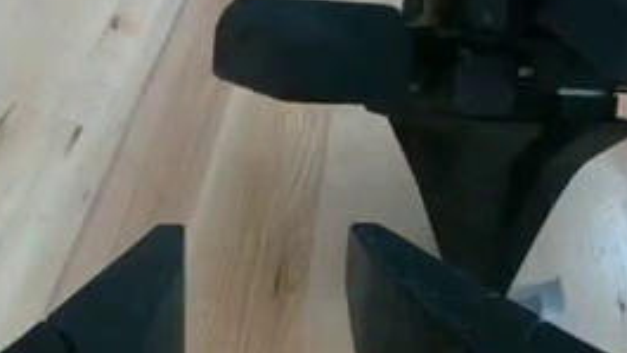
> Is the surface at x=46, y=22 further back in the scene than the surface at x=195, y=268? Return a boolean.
True
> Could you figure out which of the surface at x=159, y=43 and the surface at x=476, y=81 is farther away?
The surface at x=159, y=43.
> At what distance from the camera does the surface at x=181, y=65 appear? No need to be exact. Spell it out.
Thirteen inches.
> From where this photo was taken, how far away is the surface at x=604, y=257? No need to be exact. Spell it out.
Thirteen inches.
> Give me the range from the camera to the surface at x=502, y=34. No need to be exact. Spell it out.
Nine inches.
